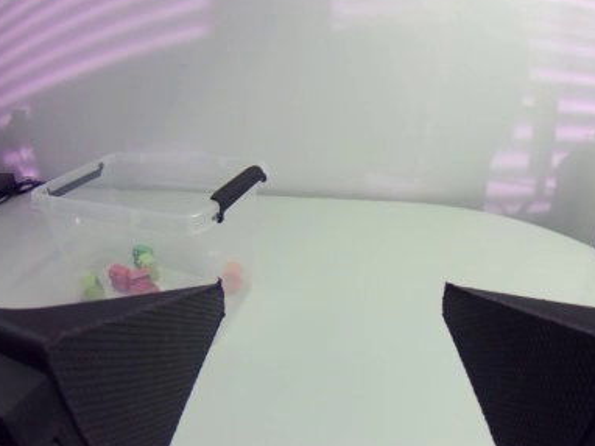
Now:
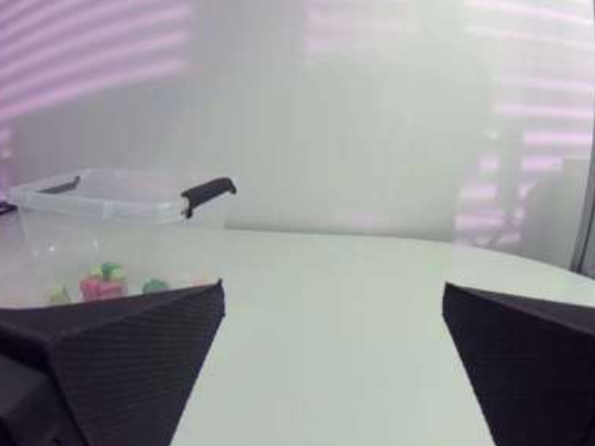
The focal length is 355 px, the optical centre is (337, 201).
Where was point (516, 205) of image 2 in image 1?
[548, 174]
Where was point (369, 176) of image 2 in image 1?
[401, 142]
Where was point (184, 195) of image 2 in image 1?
[214, 199]
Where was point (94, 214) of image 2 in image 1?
[122, 221]
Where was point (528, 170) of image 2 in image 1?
[562, 140]
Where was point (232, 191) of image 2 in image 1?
[263, 179]
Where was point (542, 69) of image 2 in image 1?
[580, 36]
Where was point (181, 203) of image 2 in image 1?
[211, 208]
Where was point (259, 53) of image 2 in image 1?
[284, 17]
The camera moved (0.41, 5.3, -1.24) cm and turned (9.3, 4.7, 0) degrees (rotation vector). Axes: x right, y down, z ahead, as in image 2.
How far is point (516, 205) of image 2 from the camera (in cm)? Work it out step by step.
In image 1: (548, 174)
Lens distortion: too large to triangulate
Estimated depth ≈ 82.5 cm
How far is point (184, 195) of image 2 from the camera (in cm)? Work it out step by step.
In image 1: (214, 199)
Lens distortion: too large to triangulate
Estimated depth ≈ 31.7 cm
